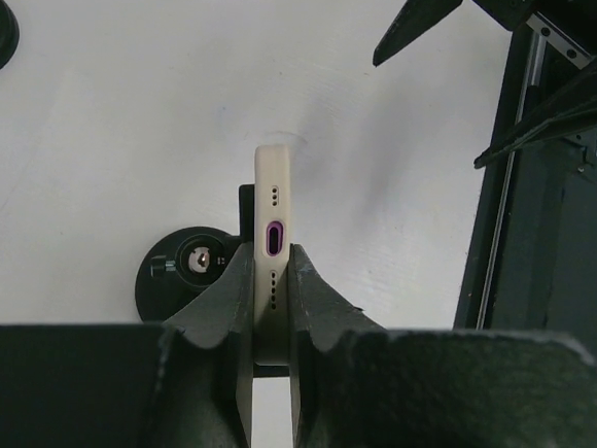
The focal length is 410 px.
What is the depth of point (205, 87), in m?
0.43
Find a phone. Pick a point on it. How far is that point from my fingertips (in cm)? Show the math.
Where the fingertips would meet: pixel (274, 254), depth ≈ 14.9 cm
Phone: pixel (270, 241), depth ≈ 13.5 cm
Ahead = object depth - fingertip depth = 13.5 - 14.9 = -1.4 cm
Right of the fingertips ≈ -0.1 cm
Down from the fingertips ≈ -0.6 cm
Straight-line distance = sqrt(ahead^2 + right^2 + down^2) = sqrt((-1.4)^2 + (-0.1)^2 + (-0.6)^2) = 1.5 cm
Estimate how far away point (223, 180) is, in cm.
40.6
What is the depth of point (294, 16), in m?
0.47
